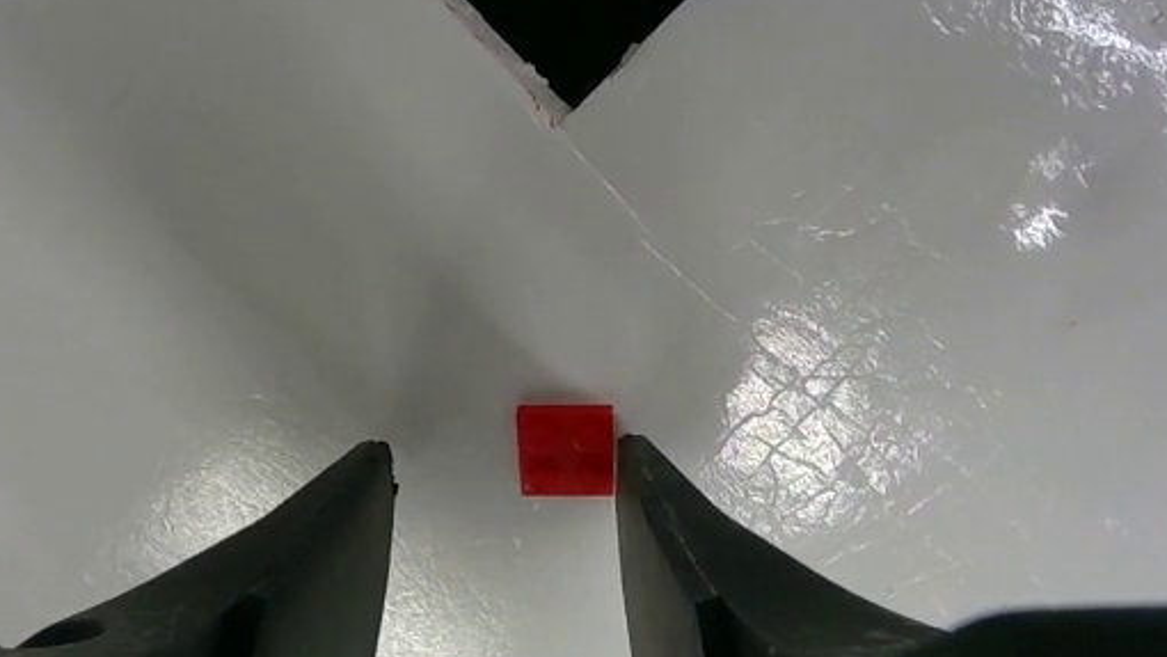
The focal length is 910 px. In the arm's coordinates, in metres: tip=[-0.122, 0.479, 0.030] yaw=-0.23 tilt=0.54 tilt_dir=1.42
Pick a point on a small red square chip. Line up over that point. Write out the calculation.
Small red square chip: pixel (564, 449)
Where the gripper would land: (507, 438)
Offset right in the image ≈ 0.009 m
Offset up in the image ≈ -0.001 m
Image right, in the arm's axes = (cos(yaw), sin(yaw)) = (cos(-0.23), sin(-0.23)) = (0.974, -0.228)
Image up, in the arm's axes = (-sin(yaw), cos(yaw)) = (0.228, 0.974)
Move = offset right * image right + offset up * image up = 0.009 * (0.974, -0.228) + (-0.001) * (0.228, 0.974) = (0.009, -0.003) m
Goal = tip + move = (-0.122, 0.479) + (0.009, -0.003) = (-0.113, 0.476) m
Length of the move = sqrt(0.009^2 + (-0.003)^2) = 0.009 m
Lined up to begin with (within 0.02 m)? 0.009 < 0.02, so yes
